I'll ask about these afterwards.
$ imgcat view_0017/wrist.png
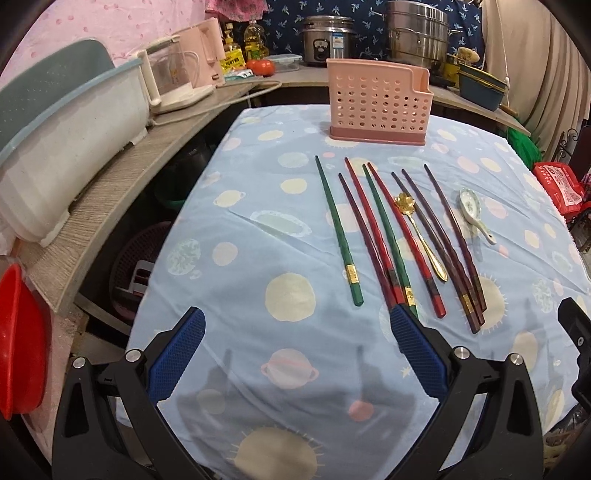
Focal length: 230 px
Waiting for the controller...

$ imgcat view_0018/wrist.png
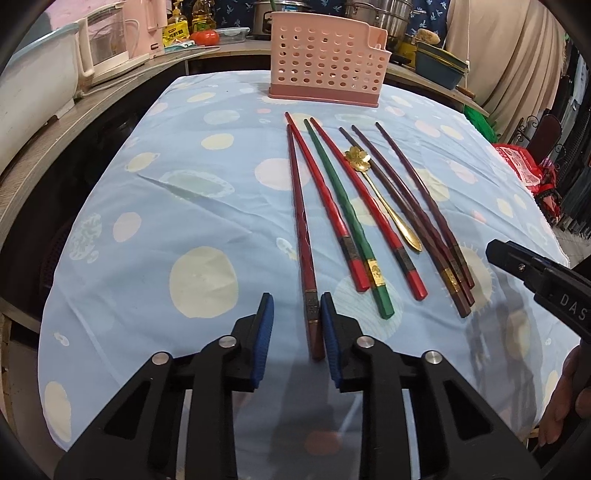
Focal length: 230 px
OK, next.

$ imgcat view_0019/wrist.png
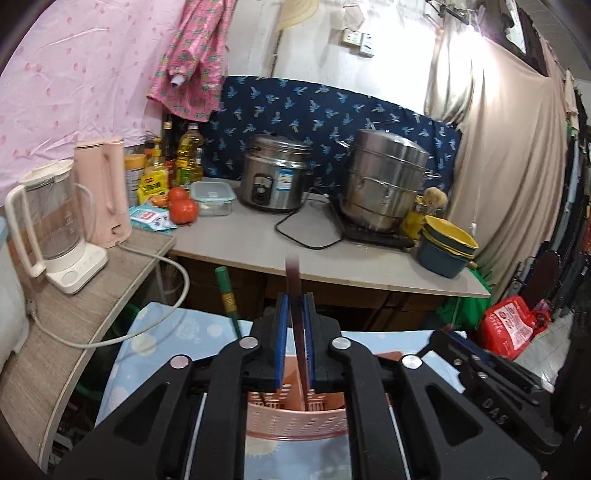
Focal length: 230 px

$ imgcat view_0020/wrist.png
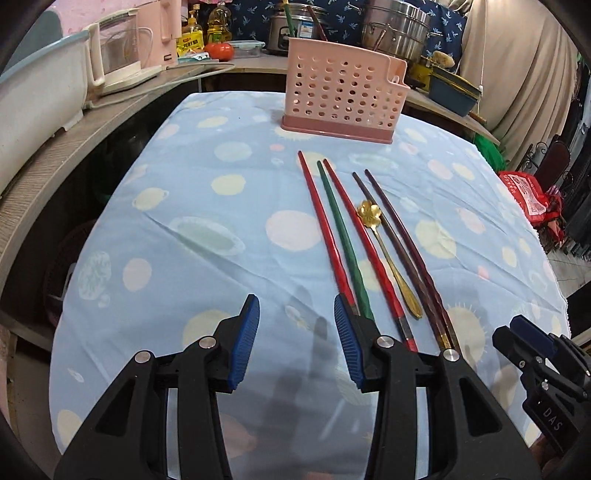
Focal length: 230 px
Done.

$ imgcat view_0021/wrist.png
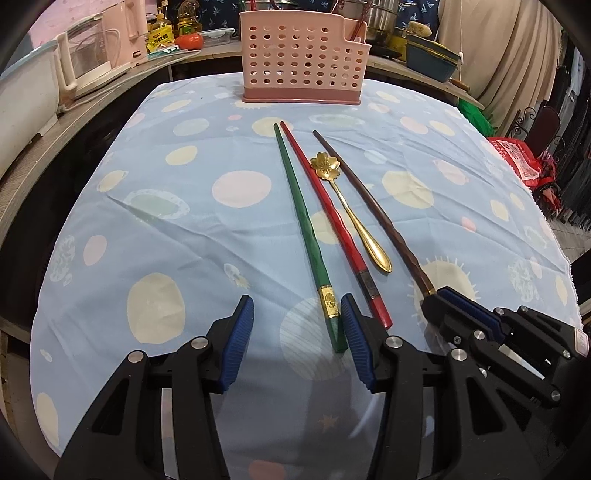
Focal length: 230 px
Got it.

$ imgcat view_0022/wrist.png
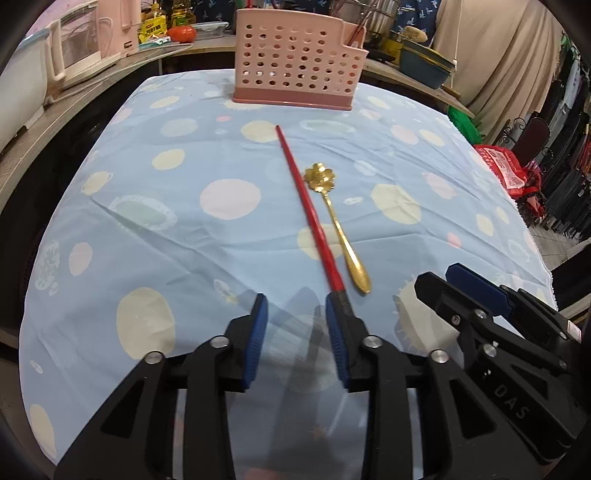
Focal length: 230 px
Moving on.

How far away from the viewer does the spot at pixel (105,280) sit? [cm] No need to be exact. 12 cm
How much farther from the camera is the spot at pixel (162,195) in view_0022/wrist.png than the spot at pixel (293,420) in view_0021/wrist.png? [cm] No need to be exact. 7 cm
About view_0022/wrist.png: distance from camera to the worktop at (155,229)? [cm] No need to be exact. 15 cm
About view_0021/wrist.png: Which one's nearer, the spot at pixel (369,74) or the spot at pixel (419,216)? The spot at pixel (419,216)
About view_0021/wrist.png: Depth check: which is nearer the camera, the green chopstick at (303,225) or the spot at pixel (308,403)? The spot at pixel (308,403)
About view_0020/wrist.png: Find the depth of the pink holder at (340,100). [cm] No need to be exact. 28 cm
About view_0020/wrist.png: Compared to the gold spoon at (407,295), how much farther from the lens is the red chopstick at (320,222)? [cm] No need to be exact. 4 cm
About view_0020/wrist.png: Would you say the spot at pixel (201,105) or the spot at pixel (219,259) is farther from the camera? The spot at pixel (201,105)
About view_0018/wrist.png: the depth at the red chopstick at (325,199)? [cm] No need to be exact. 18 cm
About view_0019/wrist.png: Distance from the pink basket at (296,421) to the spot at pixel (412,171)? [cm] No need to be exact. 71 cm
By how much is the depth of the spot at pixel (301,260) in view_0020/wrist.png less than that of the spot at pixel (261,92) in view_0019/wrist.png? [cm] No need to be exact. 66 cm
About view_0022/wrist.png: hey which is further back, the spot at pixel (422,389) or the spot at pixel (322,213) The spot at pixel (322,213)
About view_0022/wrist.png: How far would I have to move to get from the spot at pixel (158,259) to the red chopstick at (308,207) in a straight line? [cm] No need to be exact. 12 cm
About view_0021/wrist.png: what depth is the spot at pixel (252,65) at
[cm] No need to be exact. 25 cm
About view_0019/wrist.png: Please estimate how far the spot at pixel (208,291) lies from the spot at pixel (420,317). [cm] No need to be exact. 84 cm
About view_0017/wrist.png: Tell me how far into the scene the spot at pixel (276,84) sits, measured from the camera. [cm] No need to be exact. 61 cm
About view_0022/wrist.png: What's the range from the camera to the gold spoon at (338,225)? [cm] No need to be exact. 18 cm
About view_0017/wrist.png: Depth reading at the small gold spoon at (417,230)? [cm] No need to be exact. 23 cm
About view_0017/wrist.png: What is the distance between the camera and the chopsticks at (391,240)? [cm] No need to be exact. 23 cm
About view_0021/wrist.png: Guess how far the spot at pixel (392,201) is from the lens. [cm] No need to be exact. 18 cm
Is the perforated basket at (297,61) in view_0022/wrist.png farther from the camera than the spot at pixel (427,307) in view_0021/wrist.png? Yep
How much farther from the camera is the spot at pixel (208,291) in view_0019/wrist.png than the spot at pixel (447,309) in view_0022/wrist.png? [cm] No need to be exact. 60 cm
